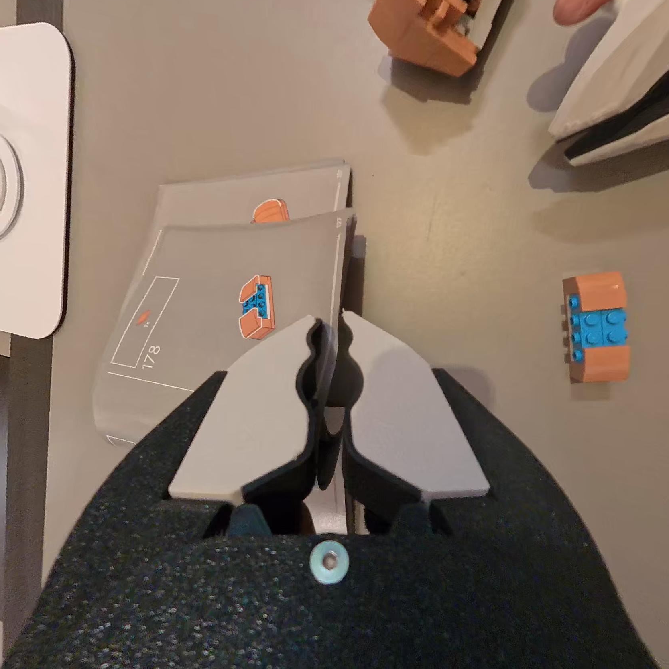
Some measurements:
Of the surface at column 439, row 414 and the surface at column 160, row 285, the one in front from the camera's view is the surface at column 439, row 414.
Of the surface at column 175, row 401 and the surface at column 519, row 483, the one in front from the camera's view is the surface at column 519, row 483.
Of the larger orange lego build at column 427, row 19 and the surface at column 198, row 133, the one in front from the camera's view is the larger orange lego build at column 427, row 19.
